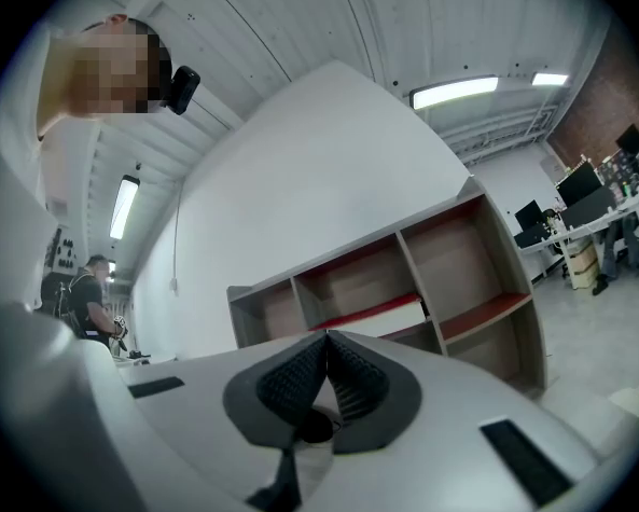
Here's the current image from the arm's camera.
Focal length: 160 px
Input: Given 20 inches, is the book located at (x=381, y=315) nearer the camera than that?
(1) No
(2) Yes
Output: 2
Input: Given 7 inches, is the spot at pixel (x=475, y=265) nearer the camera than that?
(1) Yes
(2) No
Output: 2
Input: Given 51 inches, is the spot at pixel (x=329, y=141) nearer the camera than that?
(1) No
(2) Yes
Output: 2
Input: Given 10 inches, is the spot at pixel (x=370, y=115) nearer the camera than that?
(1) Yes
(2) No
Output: 2
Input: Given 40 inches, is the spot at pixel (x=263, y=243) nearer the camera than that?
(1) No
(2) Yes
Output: 2
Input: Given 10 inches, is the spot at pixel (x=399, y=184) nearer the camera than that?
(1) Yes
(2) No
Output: 2
